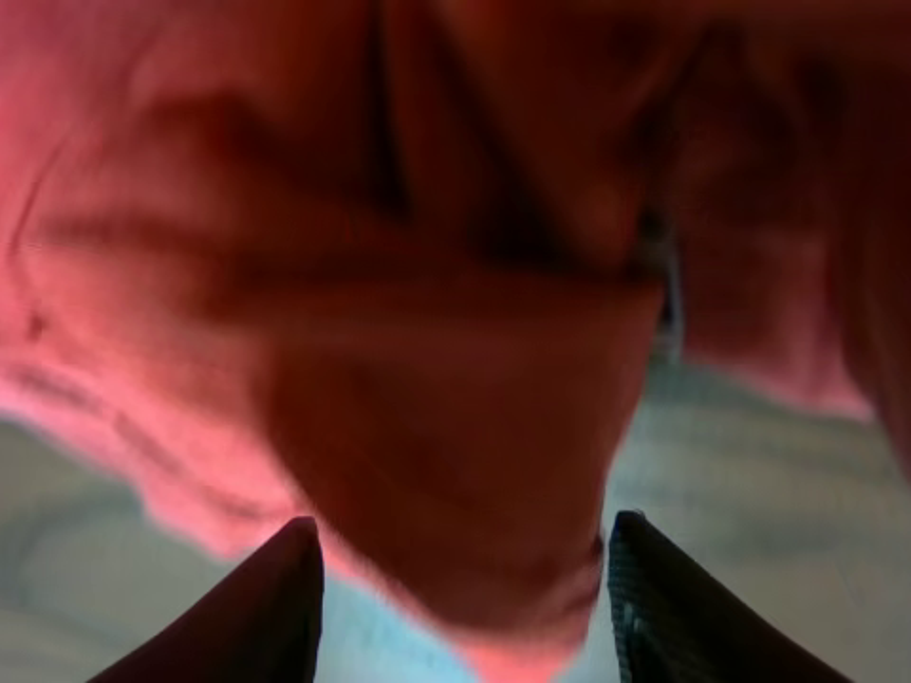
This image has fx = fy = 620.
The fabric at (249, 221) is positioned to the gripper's left.
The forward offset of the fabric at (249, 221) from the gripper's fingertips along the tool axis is 3.3 centimeters.
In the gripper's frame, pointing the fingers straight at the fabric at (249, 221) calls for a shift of 3.6 centimeters left and 4.6 centimeters up.
